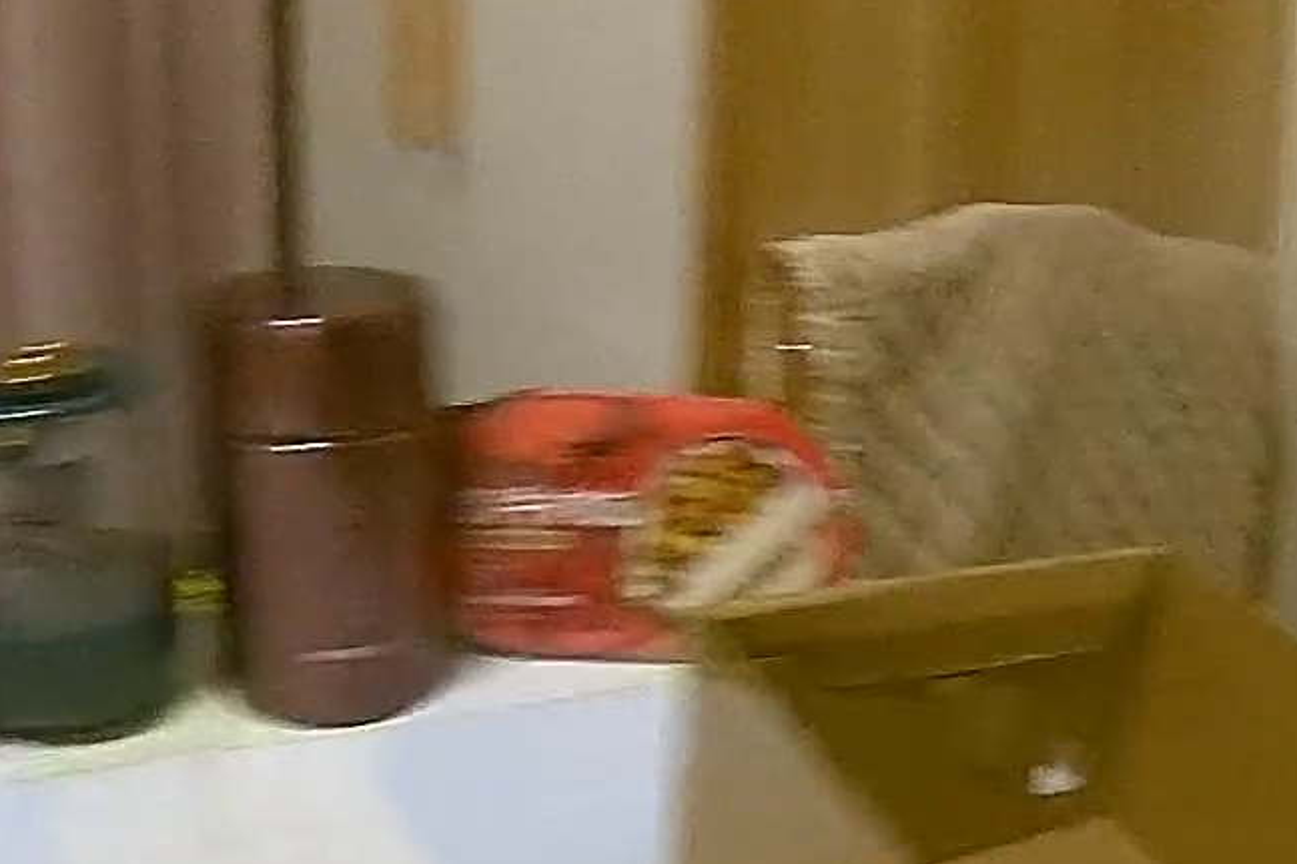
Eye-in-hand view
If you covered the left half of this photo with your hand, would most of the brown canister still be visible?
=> no
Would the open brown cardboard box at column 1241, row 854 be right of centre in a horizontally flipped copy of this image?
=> no
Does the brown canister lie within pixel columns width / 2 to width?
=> no
